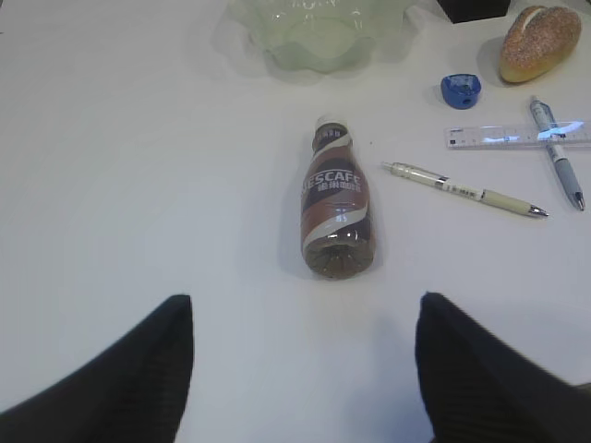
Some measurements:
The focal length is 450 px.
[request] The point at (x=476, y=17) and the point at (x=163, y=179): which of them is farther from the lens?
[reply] the point at (x=476, y=17)
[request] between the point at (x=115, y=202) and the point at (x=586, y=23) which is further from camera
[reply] the point at (x=586, y=23)
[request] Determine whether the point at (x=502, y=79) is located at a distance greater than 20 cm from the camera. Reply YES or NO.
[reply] YES
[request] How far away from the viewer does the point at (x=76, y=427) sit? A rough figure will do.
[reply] 6 cm
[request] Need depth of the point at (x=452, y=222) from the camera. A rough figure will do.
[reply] 40 cm
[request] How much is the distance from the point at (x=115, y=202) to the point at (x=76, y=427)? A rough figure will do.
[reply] 40 cm
